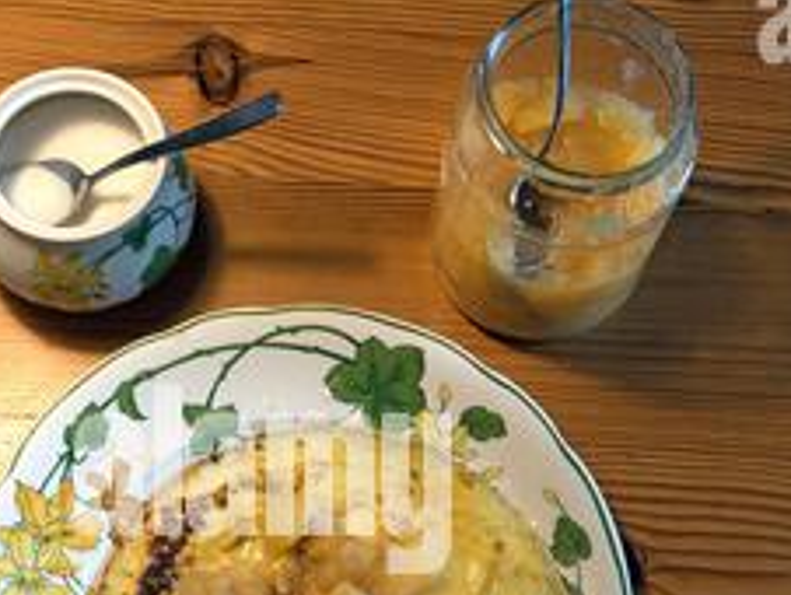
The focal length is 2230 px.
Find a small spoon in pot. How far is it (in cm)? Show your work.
Pixel: (155, 152)
Endpoints: (54, 215), (278, 103)
Size in pixels = √((278 − 54)² + (215 − 103)²) = 250 px
True size ≈ 9.7 cm
Distance from the camera = focal length × true size / size in pixels = 2230 × 9.7 / 250 = 86.5 cm
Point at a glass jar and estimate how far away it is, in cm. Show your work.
Pixel: (586, 176)
Endpoints: (502, 334), (624, 1)
Size in pixels = √((624 − 502)² + (334 − 1)²) = 355 px
True size ≈ 13.6 cm
Distance from the camera = focal length × true size / size in pixels = 2230 × 13.6 / 355 = 85.4 cm
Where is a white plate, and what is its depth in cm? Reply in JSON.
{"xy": [253, 393], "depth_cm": 87.4}
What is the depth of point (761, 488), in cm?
88.6
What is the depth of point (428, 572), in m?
0.847
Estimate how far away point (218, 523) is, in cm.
86.5
